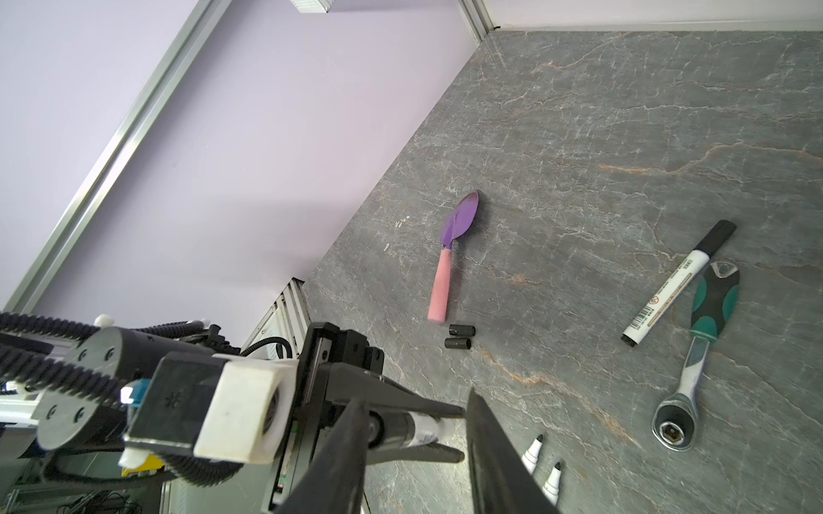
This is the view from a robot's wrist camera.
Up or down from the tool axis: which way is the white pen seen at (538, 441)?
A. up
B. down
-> B
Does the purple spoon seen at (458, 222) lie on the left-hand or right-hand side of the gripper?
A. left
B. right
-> B
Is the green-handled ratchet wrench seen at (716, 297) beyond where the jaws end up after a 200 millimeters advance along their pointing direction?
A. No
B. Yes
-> A
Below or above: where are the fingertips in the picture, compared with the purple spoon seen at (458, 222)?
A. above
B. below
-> B
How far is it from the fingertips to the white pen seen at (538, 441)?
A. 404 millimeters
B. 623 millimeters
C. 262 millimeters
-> C
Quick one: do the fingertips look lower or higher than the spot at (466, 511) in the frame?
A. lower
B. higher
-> B
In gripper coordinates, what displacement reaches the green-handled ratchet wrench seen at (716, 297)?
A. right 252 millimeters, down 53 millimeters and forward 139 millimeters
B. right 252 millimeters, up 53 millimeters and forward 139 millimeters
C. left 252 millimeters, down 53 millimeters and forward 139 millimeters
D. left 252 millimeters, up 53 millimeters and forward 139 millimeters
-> A
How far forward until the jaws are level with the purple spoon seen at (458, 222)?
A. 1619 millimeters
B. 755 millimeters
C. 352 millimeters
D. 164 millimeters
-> C
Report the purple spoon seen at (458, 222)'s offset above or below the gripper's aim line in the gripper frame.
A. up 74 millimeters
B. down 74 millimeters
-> B
